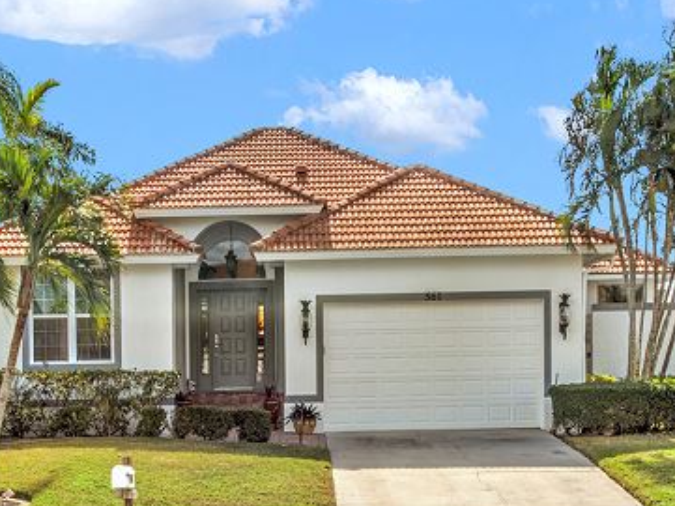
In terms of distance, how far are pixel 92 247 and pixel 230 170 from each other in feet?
31.2

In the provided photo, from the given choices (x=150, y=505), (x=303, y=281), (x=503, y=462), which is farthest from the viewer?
(x=303, y=281)

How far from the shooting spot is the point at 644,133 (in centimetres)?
2226

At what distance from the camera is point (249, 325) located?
22.7 m

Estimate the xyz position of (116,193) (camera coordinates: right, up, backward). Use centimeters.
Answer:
(-285, 78, -1575)

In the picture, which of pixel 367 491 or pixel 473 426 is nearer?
pixel 367 491

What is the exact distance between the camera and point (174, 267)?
21962 millimetres

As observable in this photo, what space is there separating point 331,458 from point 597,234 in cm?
659

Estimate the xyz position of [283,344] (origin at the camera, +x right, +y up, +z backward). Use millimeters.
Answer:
(-970, -1636, -21874)

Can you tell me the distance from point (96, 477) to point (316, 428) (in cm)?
627

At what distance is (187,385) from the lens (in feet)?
73.4

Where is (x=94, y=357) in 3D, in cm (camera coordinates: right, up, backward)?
(-433, -187, -2162)

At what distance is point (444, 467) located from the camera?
697 inches

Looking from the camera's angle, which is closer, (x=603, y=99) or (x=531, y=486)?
(x=531, y=486)

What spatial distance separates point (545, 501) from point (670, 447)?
367 cm

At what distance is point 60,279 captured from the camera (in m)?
15.3

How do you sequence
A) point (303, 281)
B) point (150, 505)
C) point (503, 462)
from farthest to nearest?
point (303, 281), point (503, 462), point (150, 505)

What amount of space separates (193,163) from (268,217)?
3838mm

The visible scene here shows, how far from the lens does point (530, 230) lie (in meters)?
22.0

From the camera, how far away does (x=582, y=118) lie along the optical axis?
23463 millimetres

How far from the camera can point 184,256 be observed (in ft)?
70.0

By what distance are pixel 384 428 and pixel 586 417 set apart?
3.50 meters

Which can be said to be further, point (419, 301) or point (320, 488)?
point (419, 301)
